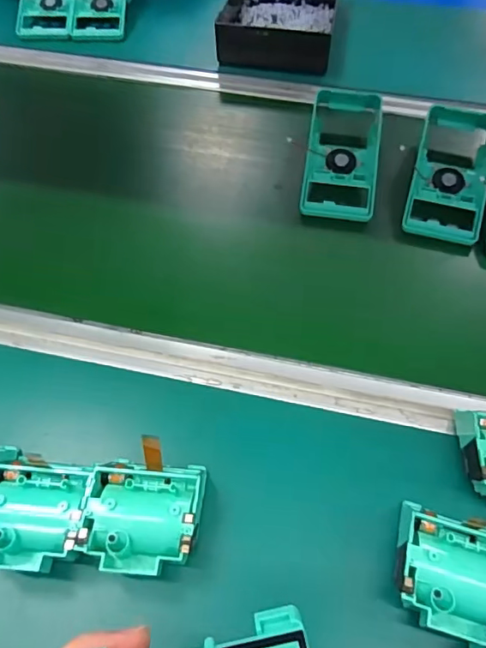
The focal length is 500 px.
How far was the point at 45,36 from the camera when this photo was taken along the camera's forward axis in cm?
76.8

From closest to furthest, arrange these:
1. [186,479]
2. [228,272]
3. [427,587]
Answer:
[427,587]
[186,479]
[228,272]

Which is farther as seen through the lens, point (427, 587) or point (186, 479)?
point (186, 479)

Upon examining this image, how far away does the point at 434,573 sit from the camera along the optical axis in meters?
0.31

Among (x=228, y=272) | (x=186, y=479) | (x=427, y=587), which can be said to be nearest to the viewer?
(x=427, y=587)

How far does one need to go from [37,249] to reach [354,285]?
1.708 feet

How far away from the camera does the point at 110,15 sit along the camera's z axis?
0.78 meters

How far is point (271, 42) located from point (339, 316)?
455 mm

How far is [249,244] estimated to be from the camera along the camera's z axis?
881mm

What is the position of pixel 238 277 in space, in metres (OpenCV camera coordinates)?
(-0.007, -0.083, 0.894)

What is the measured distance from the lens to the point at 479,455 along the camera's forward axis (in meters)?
0.35

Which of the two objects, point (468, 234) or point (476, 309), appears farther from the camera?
point (476, 309)

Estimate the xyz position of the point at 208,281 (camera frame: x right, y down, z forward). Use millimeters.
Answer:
(-60, -75, 884)

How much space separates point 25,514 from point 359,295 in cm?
68.1

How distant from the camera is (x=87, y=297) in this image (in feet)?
2.60

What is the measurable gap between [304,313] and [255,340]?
0.10 m

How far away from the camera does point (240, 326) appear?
915 mm

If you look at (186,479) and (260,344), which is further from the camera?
(260,344)

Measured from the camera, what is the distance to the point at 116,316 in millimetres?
831

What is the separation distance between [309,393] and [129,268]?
49.0 cm

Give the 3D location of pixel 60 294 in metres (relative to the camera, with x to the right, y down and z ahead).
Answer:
(-0.275, -0.044, 0.763)

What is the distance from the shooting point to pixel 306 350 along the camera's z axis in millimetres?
923

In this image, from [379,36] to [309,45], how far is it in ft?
0.73
